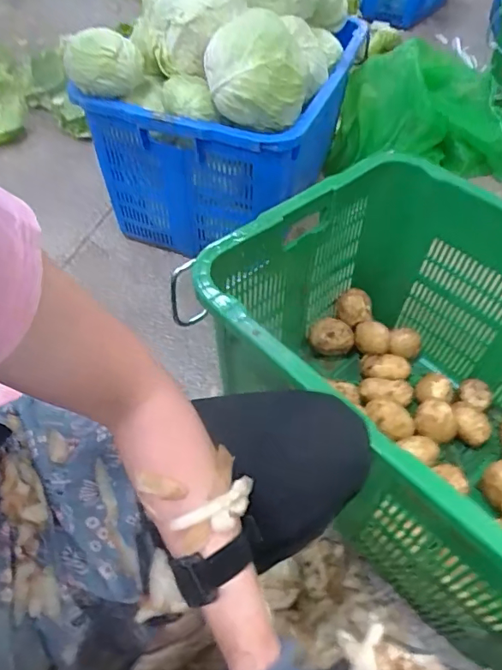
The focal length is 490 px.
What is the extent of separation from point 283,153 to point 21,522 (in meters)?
0.75

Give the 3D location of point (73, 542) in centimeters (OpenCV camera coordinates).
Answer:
(-15.0, 17.6, 41.5)

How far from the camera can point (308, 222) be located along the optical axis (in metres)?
0.79

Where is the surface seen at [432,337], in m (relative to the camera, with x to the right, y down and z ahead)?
(0.365, 0.006, 0.988)

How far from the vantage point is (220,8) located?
2.925 ft

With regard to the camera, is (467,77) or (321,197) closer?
(321,197)

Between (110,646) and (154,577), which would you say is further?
(110,646)

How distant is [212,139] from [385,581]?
0.79 metres

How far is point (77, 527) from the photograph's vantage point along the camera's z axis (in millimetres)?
406

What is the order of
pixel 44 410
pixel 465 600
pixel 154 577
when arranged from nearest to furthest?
pixel 154 577 → pixel 44 410 → pixel 465 600

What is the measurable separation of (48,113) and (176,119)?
87.9 cm

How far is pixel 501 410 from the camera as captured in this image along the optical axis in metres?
0.92

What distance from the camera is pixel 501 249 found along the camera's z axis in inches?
31.17

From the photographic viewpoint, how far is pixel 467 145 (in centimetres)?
144.5

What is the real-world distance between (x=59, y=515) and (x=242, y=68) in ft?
2.39

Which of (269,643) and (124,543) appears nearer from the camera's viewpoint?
(269,643)

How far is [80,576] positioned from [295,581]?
35.5cm

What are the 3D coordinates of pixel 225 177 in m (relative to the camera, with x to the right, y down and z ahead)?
(-0.050, -0.313, 0.978)

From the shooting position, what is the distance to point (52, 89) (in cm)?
156.4

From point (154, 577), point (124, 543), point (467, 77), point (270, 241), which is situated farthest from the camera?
point (467, 77)

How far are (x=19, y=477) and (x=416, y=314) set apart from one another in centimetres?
79.6

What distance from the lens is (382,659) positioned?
16.39 inches

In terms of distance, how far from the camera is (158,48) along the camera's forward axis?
917 millimetres
